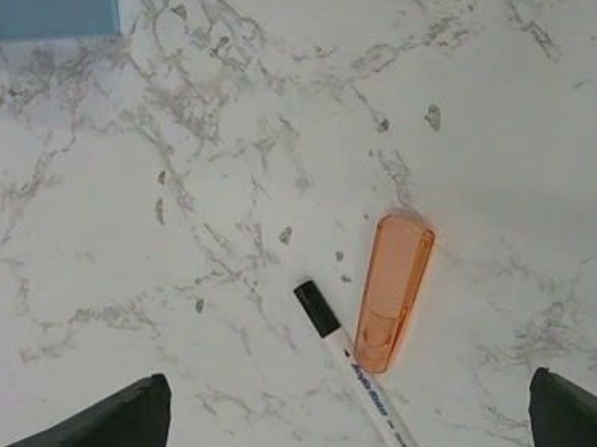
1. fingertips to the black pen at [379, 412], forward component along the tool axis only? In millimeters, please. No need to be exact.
Around 89 mm forward.
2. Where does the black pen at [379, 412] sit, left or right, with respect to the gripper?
My answer: right.
